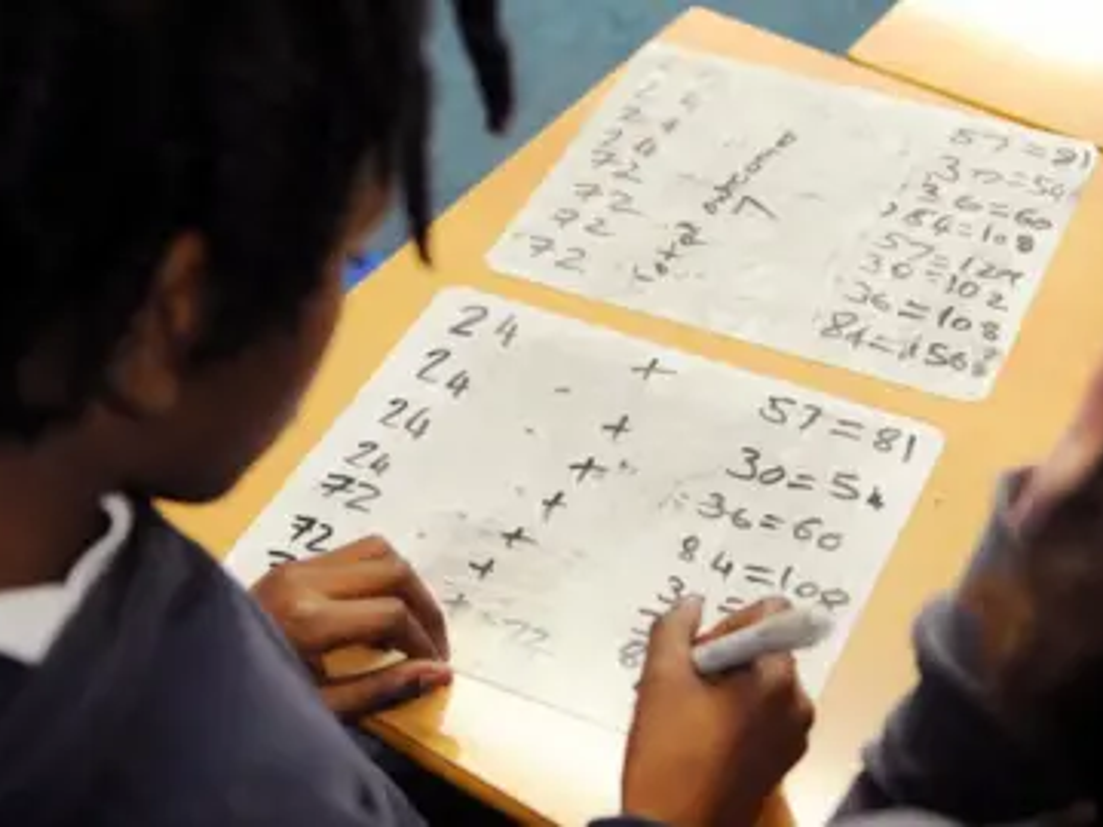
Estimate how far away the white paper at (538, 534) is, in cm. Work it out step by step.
Edge pixels: (318, 440), (862, 602)
Real span: about 26.1 cm
Apparent span = sqrt((862 - 318)^2 + (602 - 440)^2) = 568 px
Focal length: about 1720 px
Distance from the camera = focal length * real span / apparent span = 1720 * 26.1 / 568 = 79.0 cm
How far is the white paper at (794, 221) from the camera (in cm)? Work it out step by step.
Edge pixels: (569, 145), (1039, 275)
Real span: about 26.7 cm
Apparent span = sqrt((1039 - 569)^2 + (275 - 145)^2) = 488 px
Distance from the camera = focal length * real span / apparent span = 1720 * 26.7 / 488 = 94.1 cm
